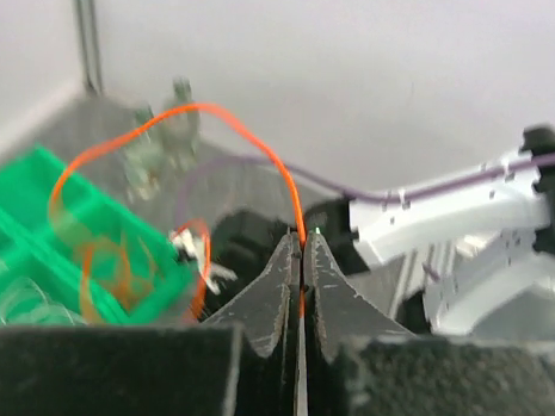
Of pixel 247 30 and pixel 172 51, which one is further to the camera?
pixel 172 51

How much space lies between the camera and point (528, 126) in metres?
0.707

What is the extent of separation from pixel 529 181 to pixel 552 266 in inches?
4.68

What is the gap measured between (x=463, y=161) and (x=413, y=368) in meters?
0.827

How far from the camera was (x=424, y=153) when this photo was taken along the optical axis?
817mm

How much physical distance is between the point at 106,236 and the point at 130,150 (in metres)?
0.139

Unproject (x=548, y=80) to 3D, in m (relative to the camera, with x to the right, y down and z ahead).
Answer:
(0.395, -0.186, 0.645)

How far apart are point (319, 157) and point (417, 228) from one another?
0.503 meters

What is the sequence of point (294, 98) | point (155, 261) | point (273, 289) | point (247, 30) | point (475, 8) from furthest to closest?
1. point (294, 98)
2. point (247, 30)
3. point (155, 261)
4. point (475, 8)
5. point (273, 289)

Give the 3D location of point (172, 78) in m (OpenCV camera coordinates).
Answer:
(-0.205, -0.256, 0.923)

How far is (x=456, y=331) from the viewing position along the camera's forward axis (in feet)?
1.914

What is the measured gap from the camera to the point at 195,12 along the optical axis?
0.801m

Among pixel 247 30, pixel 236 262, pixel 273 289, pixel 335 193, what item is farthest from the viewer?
pixel 335 193

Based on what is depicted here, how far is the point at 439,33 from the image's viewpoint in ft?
2.171

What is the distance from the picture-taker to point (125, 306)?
0.685m

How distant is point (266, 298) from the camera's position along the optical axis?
0.319 feet

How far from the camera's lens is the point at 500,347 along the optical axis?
0.033 m

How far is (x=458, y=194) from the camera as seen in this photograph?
0.421 m

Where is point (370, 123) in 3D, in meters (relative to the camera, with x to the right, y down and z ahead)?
(0.166, -0.151, 0.818)

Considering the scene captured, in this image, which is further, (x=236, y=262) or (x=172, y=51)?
(x=172, y=51)

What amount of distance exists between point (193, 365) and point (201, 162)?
87.3 centimetres

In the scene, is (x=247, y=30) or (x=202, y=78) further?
(x=202, y=78)

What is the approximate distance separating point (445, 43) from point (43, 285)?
0.672 metres
